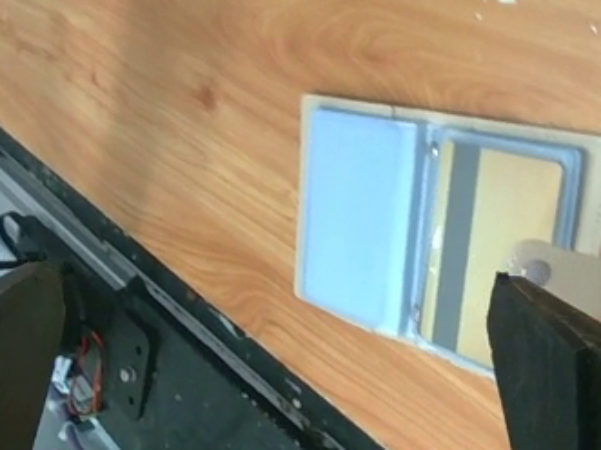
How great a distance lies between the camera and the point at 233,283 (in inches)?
17.56

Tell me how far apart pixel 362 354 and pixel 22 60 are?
15.74 inches

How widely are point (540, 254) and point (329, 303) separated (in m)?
0.120

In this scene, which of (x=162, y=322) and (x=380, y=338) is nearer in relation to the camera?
(x=380, y=338)

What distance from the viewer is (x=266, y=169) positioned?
0.412m

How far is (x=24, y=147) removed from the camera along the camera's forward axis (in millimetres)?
636

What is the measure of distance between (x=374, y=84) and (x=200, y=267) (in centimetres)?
17.5

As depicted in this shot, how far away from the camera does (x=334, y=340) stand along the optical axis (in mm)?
391

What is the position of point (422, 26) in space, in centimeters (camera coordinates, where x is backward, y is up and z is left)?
(-32.7, 8.5, -5.2)

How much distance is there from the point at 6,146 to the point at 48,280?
0.562 m

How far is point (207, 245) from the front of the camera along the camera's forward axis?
46.0 centimetres

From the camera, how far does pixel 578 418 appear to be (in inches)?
3.96

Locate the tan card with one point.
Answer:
[514,231]

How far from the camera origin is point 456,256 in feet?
1.036

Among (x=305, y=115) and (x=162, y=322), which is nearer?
(x=305, y=115)

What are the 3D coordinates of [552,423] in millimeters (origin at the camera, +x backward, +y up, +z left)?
(-111, -28, -36)

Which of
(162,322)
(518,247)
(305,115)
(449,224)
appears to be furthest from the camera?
(162,322)

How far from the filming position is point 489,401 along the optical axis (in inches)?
12.85
